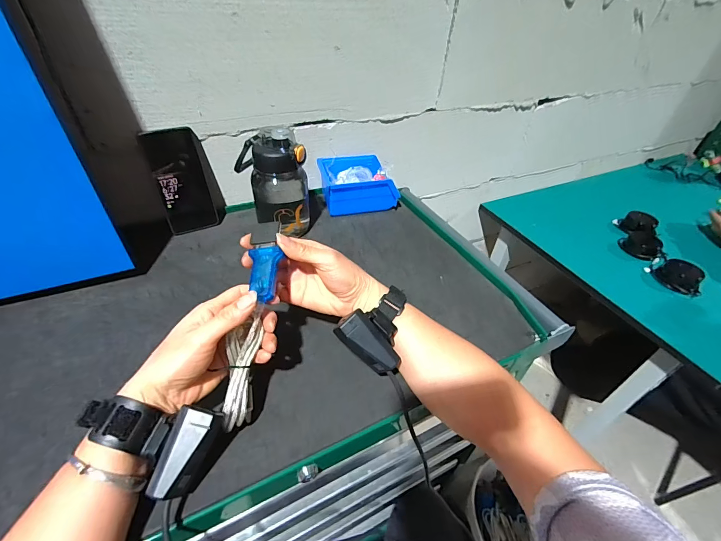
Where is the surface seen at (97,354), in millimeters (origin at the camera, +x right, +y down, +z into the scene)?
(-311, 99, 410)

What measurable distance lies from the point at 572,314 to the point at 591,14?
46.25 inches

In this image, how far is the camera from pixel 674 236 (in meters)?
0.932

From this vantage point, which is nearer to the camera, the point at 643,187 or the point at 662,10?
the point at 662,10

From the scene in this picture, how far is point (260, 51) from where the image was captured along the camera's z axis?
0.516 meters

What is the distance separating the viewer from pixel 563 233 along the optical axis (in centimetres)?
90.4

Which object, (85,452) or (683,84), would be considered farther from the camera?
(683,84)

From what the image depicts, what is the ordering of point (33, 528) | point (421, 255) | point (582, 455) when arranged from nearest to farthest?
point (33, 528), point (582, 455), point (421, 255)

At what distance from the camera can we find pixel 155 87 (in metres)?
0.481

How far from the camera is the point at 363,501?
55.3cm

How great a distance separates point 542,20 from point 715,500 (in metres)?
1.518

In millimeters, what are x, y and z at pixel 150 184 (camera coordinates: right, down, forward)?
(-349, -143, 575)

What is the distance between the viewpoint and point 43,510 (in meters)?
0.246

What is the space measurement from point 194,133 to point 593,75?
37.16 inches

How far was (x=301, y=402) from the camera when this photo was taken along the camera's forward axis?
0.378m

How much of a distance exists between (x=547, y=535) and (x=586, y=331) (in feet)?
4.962

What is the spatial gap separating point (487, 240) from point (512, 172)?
22.6 cm

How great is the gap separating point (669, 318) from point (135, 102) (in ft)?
3.306

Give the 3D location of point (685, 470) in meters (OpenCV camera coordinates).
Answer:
(1.109, 0.683, 1.181)

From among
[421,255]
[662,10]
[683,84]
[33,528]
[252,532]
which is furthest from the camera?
[683,84]

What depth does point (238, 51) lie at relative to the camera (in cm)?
50.2

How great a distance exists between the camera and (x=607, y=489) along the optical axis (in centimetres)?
26.1

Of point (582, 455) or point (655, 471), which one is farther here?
point (655, 471)
